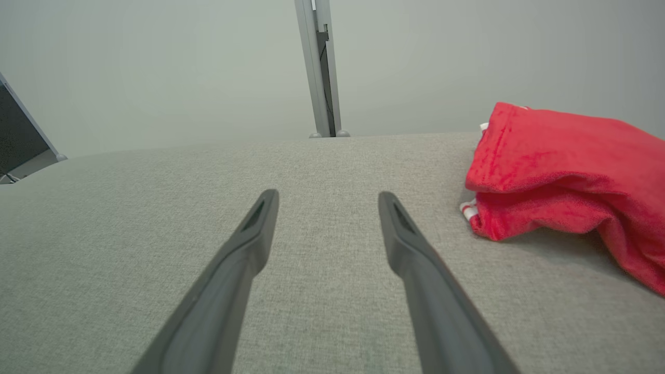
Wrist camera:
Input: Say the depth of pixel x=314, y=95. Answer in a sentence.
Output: Its depth is about 668 millimeters.
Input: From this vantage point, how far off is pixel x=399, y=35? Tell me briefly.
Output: Maybe 563 millimeters.
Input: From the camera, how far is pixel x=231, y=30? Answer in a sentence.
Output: I'd estimate 604 millimeters.
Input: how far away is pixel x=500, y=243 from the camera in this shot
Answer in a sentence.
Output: It's roughly 194 millimeters from the lens.
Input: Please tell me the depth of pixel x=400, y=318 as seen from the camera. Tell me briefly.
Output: Roughly 158 millimeters from the viewpoint.
